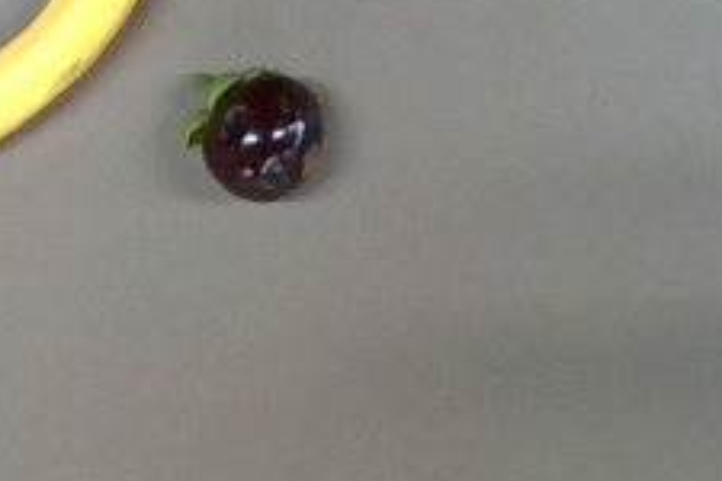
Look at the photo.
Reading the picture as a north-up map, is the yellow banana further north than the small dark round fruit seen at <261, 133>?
yes
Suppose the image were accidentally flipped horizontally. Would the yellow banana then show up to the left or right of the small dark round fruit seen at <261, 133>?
right
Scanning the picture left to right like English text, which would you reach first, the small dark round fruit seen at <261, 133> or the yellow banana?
the yellow banana
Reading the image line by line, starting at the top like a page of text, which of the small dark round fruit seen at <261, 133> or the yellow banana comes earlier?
the yellow banana
